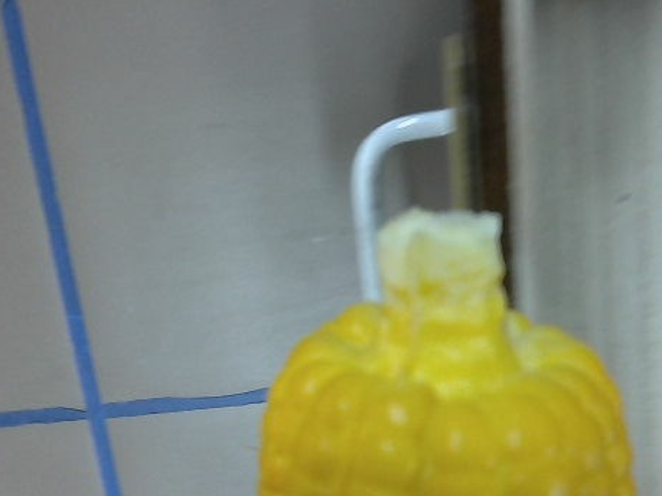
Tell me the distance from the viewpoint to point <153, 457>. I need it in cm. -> 40.7 cm
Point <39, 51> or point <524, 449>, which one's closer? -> Point <524, 449>
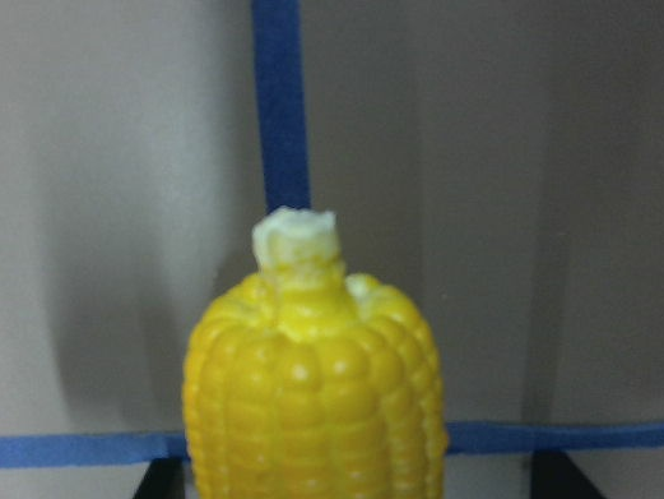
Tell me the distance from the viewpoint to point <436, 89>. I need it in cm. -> 12.8 cm
